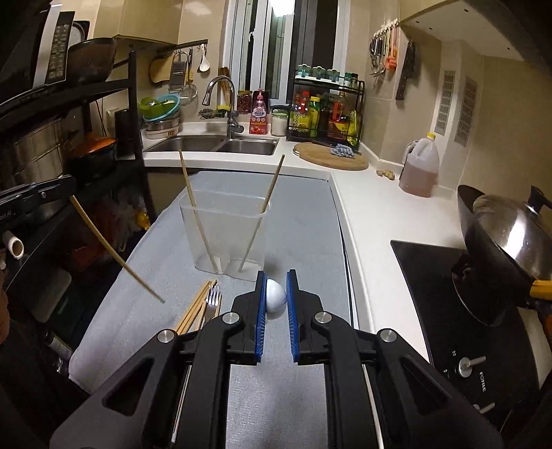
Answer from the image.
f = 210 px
The fork located at (212,299) is at a depth of fourteen inches.
Of the white counter located at (373,221) and the oil jug located at (419,166), the more distant from the viewpoint is the oil jug.
Seen from the camera, of the white spoon located at (275,298) and the round cutting board located at (329,157) the further one is the round cutting board.
Measured from the camera, the farther of the grey mat located at (304,214) and the spice rack located at (325,116) is the spice rack.
Of point (277,385) and point (348,132), the one in front from the camera's view is point (277,385).
The distance between the lens and point (264,121) is forty-five inches.
